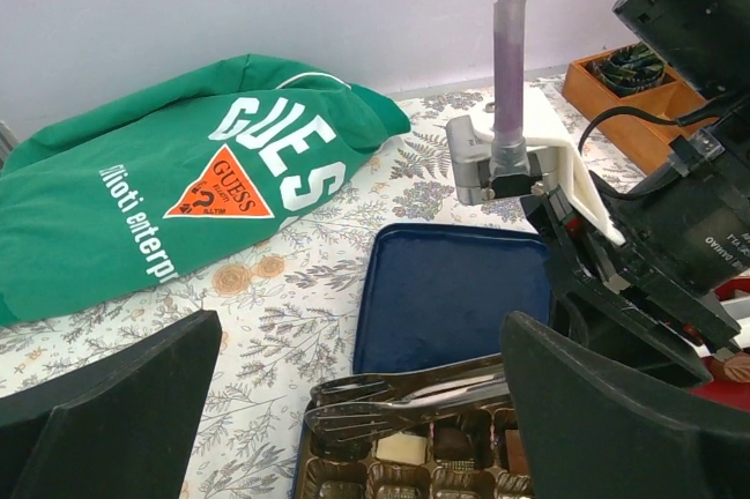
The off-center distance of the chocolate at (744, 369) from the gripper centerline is thirty centimetres to the right.
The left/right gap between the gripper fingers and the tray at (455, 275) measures nine centimetres to the right.
